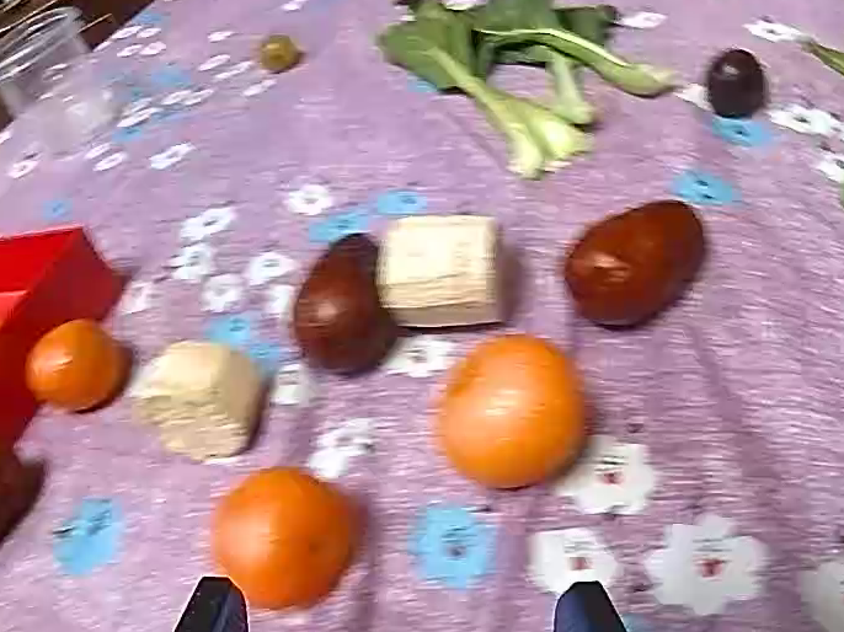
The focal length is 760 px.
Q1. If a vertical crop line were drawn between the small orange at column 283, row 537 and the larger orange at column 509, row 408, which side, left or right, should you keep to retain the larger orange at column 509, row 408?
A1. Right.

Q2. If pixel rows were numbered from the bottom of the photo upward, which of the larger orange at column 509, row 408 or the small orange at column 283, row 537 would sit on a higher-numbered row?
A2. The larger orange.

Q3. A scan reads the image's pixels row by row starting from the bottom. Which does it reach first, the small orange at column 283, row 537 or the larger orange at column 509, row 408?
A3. The small orange.

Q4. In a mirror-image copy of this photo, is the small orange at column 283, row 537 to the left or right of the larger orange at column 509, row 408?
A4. Right.

